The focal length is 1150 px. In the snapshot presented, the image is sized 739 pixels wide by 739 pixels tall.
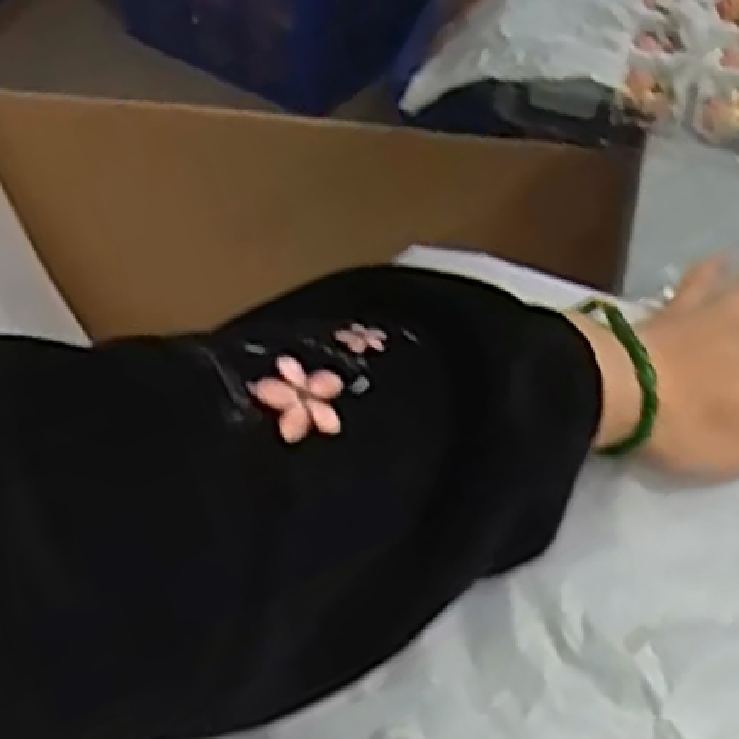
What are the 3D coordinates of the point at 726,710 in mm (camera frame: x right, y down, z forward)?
(112, 106, 366)

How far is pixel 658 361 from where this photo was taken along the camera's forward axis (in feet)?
1.318

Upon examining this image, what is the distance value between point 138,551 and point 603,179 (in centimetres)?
46.0

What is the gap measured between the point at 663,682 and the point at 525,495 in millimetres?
75

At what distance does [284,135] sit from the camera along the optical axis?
70.7 cm

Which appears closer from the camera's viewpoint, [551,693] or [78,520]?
[78,520]

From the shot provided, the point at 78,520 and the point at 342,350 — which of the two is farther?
the point at 342,350

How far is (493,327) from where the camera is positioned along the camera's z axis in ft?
1.224

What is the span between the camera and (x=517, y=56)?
23.97 inches

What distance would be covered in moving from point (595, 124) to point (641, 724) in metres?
0.384

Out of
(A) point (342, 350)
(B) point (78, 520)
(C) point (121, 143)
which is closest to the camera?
(B) point (78, 520)

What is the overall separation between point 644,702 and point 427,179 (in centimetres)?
41.9

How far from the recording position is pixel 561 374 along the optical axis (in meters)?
0.367

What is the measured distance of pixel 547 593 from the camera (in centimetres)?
38.6

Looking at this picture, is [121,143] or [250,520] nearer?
[250,520]

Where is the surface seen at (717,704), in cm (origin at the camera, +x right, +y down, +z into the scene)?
(11.0, 10.4, 36.7)

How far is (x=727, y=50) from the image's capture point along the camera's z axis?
2.153ft

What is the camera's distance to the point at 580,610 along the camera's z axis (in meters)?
0.385

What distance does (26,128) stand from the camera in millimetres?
706

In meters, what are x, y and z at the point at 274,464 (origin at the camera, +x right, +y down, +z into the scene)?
(-0.026, 0.025, 0.327)

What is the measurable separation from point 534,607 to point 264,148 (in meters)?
0.408

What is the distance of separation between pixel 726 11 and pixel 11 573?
21.63 inches

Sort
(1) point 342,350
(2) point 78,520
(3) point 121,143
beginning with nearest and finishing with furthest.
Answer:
(2) point 78,520 < (1) point 342,350 < (3) point 121,143
